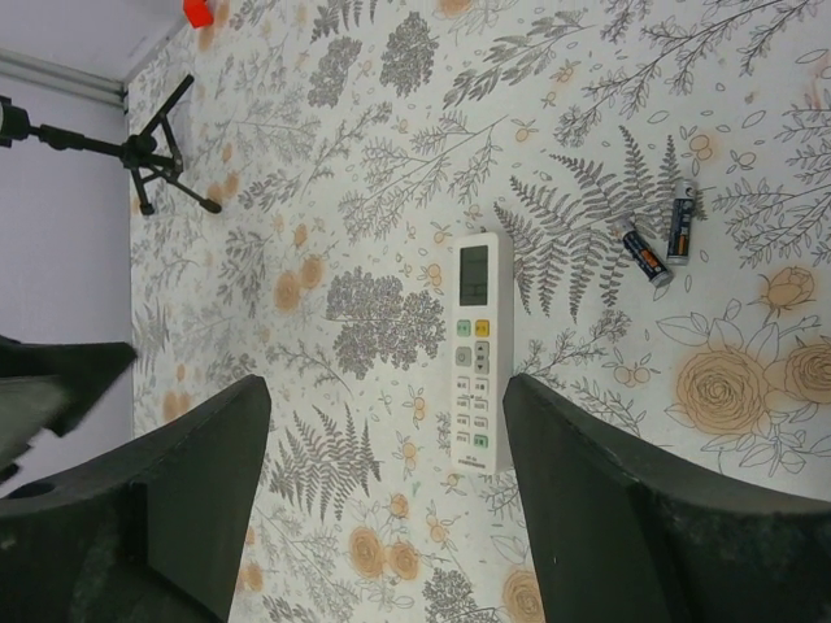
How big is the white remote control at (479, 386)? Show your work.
Real span ≈ 14.7 cm
Edges: (479, 471), (481, 234)
Apparent span = √((481 - 479)² + (471 - 234)²) = 237 px
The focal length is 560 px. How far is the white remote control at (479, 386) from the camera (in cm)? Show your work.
Depth = focal length · real span / apparent span = 560 · 14.7 / 237 = 34.7 cm
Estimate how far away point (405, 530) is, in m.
0.41
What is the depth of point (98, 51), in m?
0.80
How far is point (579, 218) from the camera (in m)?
0.33
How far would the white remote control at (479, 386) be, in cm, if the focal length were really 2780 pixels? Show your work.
Depth = focal length · real span / apparent span = 2780 · 14.7 / 237 = 172.4 cm
